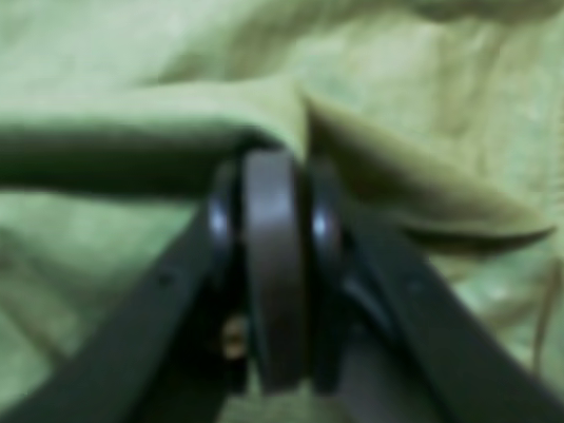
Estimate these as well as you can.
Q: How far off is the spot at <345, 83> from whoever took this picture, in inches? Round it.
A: Approximately 6 inches.
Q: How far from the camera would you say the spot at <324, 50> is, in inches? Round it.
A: Close to 6 inches.
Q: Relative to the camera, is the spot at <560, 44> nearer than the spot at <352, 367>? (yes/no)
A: No.
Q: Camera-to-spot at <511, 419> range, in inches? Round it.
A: Around 2 inches.
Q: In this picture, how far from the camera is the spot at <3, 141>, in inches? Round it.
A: About 5 inches from the camera.
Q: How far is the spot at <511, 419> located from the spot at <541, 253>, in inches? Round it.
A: 4 inches or so.
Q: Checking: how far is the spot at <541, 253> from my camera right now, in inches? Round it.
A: It's 6 inches away.
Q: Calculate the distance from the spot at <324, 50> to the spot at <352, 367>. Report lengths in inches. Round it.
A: They're about 3 inches apart.
